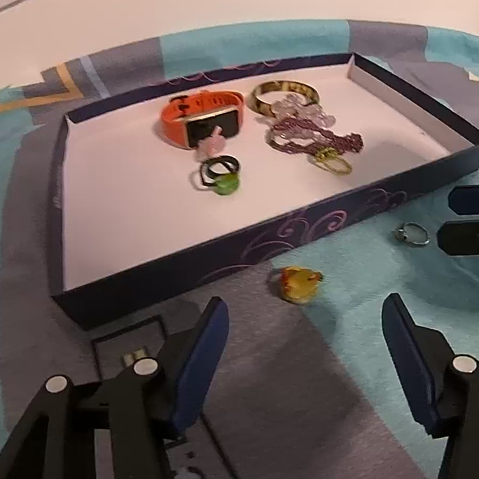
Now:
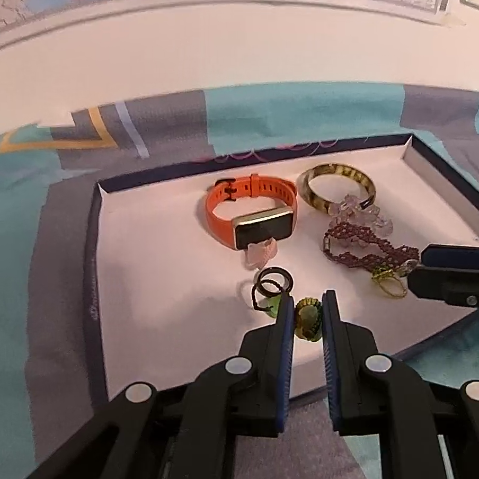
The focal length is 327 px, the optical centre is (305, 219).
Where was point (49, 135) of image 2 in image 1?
[21, 94]
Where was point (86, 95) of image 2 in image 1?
[53, 54]
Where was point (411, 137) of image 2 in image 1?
[353, 55]
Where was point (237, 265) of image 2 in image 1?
[189, 160]
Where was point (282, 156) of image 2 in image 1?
[231, 76]
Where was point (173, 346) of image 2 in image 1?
[128, 228]
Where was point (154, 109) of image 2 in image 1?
[115, 58]
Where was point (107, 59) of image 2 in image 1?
[71, 19]
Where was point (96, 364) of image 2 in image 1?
[55, 238]
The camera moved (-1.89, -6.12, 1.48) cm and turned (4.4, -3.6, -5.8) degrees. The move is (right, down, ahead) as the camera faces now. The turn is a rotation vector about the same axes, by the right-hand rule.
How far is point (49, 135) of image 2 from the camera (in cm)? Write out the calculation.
Match in image 1: (21, 94)
Lens distortion: too large to triangulate
Estimated depth ≈ 24.7 cm
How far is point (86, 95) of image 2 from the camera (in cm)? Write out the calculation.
Match in image 1: (53, 54)
Lens distortion: too large to triangulate
Estimated depth ≈ 26.0 cm
